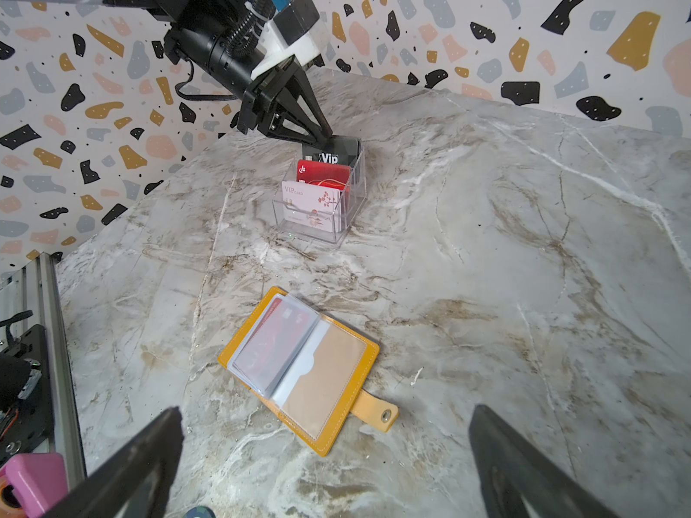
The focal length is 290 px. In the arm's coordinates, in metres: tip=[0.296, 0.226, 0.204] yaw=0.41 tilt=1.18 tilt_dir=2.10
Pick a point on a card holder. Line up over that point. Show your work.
Card holder: pixel (336, 371)
Where the gripper would land: (390, 476)
Error right in the picture ≈ -0.039 m
Error up in the picture ≈ 0.078 m
Picture right, in the arm's axes = (cos(yaw), sin(yaw)) = (cos(0.41), sin(0.41)) = (0.917, 0.399)
Picture up, in the arm's axes = (-sin(yaw), cos(yaw)) = (-0.399, 0.917)
Move = error right × picture right + error up × picture up = -0.039 × (0.917, 0.399) + 0.078 × (-0.399, 0.917) = (-0.067, 0.056) m
New position = tip + move = (0.296, 0.226) + (-0.067, 0.056) = (0.229, 0.282) m
Distance to move = √((-0.067)² + 0.056²) = 0.087 m
Lined up before moving (within 0.02 m)? 0.087 ≥ 0.02, so no
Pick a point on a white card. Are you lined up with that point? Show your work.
White card: pixel (311, 204)
Where the gripper would land: (390, 476)
Error right in the picture ≈ -0.060 m
Error up in the picture ≈ 0.277 m
Picture right, in the arm's axes = (cos(yaw), sin(yaw)) = (cos(0.41), sin(0.41)) = (0.917, 0.399)
Picture up, in the arm's axes = (-sin(yaw), cos(yaw)) = (-0.399, 0.917)
Move = error right × picture right + error up × picture up = -0.060 × (0.917, 0.399) + 0.277 × (-0.399, 0.917) = (-0.166, 0.230) m
New position = tip + move = (0.296, 0.226) + (-0.166, 0.230) = (0.130, 0.456) m
Distance to move = √((-0.166)² + 0.230²) = 0.284 m
Lined up (within 0.02 m)? 0.284 ≥ 0.02, so no
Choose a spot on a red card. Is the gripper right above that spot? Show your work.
Red card: pixel (323, 172)
Where the gripper would land: (390, 476)
Error right in the picture ≈ -0.035 m
Error up in the picture ≈ 0.305 m
Picture right, in the arm's axes = (cos(yaw), sin(yaw)) = (cos(0.41), sin(0.41)) = (0.917, 0.399)
Picture up, in the arm's axes = (-sin(yaw), cos(yaw)) = (-0.399, 0.917)
Move = error right × picture right + error up × picture up = -0.035 × (0.917, 0.399) + 0.305 × (-0.399, 0.917) = (-0.154, 0.266) m
New position = tip + move = (0.296, 0.226) + (-0.154, 0.266) = (0.142, 0.492) m
Distance to move = √((-0.154)² + 0.266²) = 0.307 m
Lined up (within 0.02 m)? 0.307 ≥ 0.02, so no
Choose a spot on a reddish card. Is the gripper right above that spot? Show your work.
Reddish card: pixel (264, 341)
Where the gripper would land: (390, 476)
Error right in the picture ≈ -0.118 m
Error up in the picture ≈ 0.115 m
Picture right, in the arm's axes = (cos(yaw), sin(yaw)) = (cos(0.41), sin(0.41)) = (0.917, 0.399)
Picture up, in the arm's axes = (-sin(yaw), cos(yaw)) = (-0.399, 0.917)
Move = error right × picture right + error up × picture up = -0.118 × (0.917, 0.399) + 0.115 × (-0.399, 0.917) = (-0.154, 0.058) m
New position = tip + move = (0.296, 0.226) + (-0.154, 0.058) = (0.142, 0.284) m
Distance to move = √((-0.154)² + 0.058²) = 0.165 m
Lined up (within 0.02 m)? 0.165 ≥ 0.02, so no
